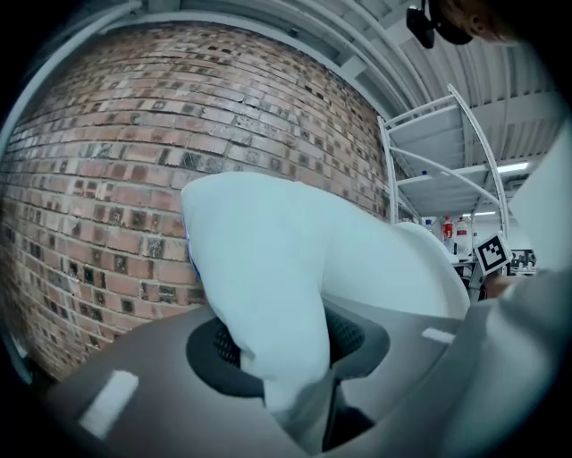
> farther from camera: the surface at (x=359, y=122) than the surface at (x=164, y=240)? Reply YES or NO.
YES
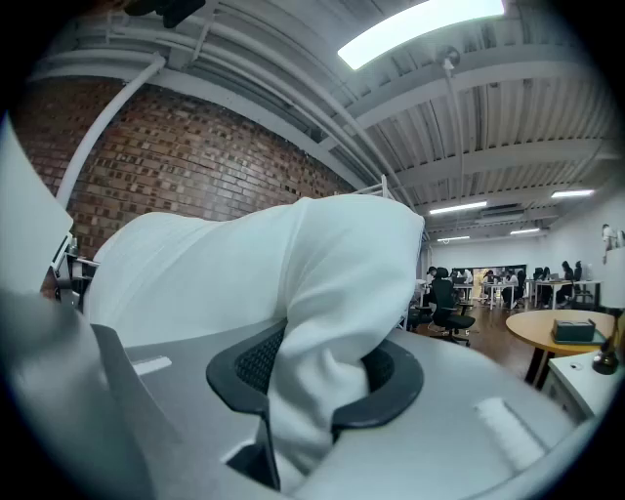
> farther from camera: the surface at (x=237, y=137) than the surface at (x=354, y=187)? Reply YES or NO.
NO
